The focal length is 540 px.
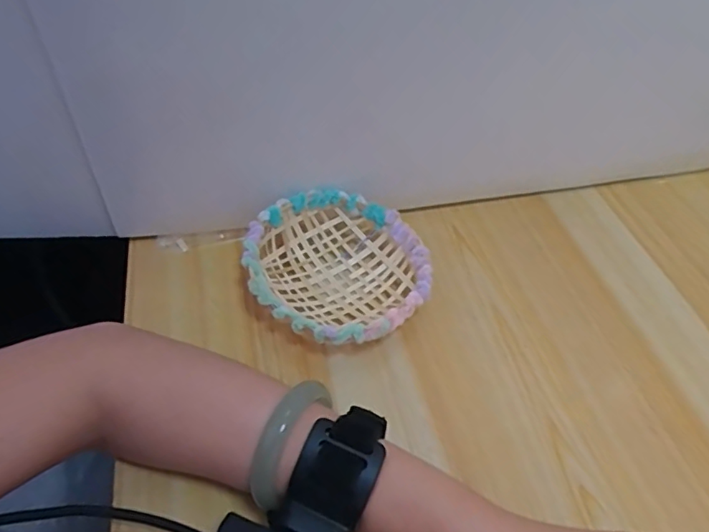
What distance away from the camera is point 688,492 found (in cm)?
30.7

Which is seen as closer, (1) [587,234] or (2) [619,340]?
(2) [619,340]

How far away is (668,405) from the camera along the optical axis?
342 mm

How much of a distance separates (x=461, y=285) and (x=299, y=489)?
0.683 feet

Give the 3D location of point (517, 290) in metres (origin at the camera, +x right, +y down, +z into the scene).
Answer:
(0.121, 0.018, 0.406)

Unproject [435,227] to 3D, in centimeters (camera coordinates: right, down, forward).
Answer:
(6.5, -3.1, 43.8)

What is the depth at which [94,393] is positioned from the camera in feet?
0.82

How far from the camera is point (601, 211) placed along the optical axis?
466 mm

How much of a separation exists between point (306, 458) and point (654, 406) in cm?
23.0

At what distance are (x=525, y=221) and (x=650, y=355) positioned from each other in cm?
14.1

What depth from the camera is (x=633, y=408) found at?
34.0 centimetres

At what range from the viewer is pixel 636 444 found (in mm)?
324

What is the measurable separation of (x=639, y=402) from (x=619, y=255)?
0.441 feet

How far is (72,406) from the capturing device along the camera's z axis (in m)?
0.24

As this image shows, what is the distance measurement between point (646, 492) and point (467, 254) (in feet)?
0.64

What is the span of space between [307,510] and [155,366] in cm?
10.2

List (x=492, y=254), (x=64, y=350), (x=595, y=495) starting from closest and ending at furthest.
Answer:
(x=64, y=350) < (x=595, y=495) < (x=492, y=254)

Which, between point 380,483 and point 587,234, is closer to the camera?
point 380,483

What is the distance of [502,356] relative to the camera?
14.11 inches

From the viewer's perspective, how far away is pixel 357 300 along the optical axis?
0.38 metres

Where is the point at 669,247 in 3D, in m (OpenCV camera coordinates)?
(0.255, -0.015, 0.446)

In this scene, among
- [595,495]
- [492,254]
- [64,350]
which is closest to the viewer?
[64,350]

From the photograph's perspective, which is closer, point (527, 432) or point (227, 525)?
point (227, 525)
